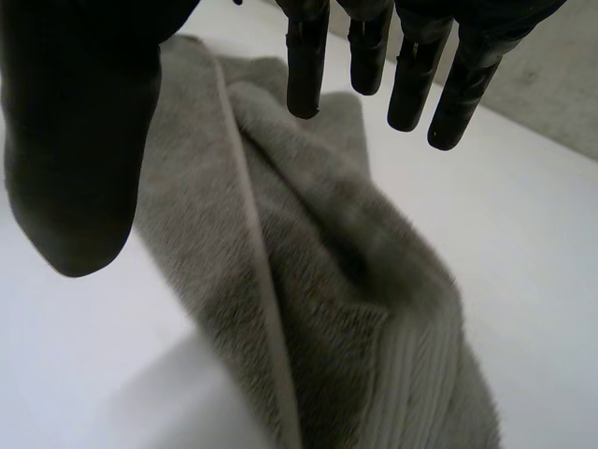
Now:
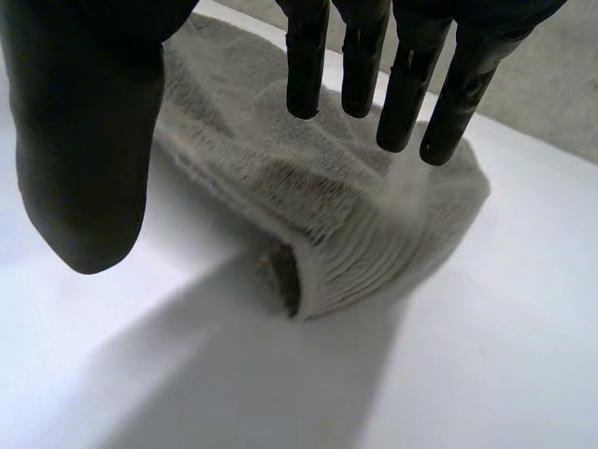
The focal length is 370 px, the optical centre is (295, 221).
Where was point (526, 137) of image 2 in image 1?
[587, 162]
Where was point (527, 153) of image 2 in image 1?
[584, 182]
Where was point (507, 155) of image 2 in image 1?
[562, 185]
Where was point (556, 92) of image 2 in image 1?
out of view
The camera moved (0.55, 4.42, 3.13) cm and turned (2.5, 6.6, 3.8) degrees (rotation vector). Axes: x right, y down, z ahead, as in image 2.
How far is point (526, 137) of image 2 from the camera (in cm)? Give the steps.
Same point in image 1: (587, 162)
Lens distortion: small
With the camera's turn undone = (587, 162) rotated by (-2.5, -6.6, -3.8) degrees = (518, 166)
Disparity in y = 166 − 137 = 29 px
Pixels from centre = 166 − 221 = -55 px
Depth = (focal length × move down − pixels from centre × move ahead) / disparity = (370 × 4.42 − (-55) × 3.13) / 29 = (1635.4 − (-172.15)) / 29 = 1807.55 / 29 = 62.3 cm
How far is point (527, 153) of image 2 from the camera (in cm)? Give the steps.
Same point in image 1: (584, 182)
Lens distortion: small
With the camera's turn undone = (584, 182) rotated by (-2.5, -6.6, -3.8) degrees = (517, 184)
Disparity in y = 184 − 153 = 31 px
Pixels from centre = 184 − 221 = -37 px
Depth = (focal length × move down − pixels from centre × move ahead) / disparity = (370 × 4.42 − (-37) × 3.13) / 31 = (1635.4 − (-115.81)) / 31 = 1751.21 / 31 = 56.5 cm
